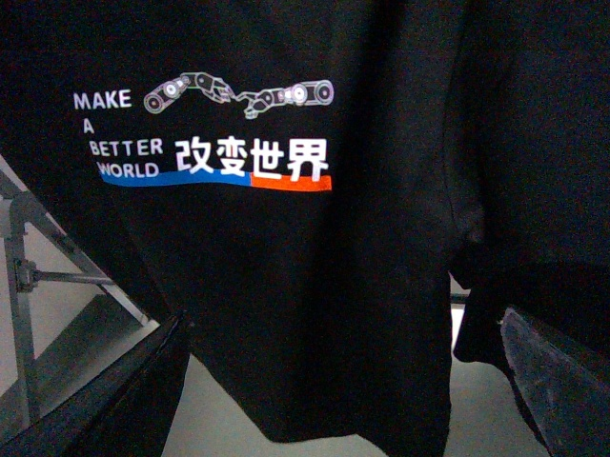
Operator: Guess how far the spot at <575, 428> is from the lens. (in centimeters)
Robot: approximately 7.7 centimetres
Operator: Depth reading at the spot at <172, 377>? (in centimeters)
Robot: approximately 8.7 centimetres
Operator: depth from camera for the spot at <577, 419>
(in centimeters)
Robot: approximately 7.6 centimetres
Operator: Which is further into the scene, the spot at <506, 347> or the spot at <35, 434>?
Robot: the spot at <506, 347>
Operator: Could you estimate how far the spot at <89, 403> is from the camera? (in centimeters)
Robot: approximately 6.6 centimetres
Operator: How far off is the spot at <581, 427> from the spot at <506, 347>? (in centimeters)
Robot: approximately 2.4 centimetres
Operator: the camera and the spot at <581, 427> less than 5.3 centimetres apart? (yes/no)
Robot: no
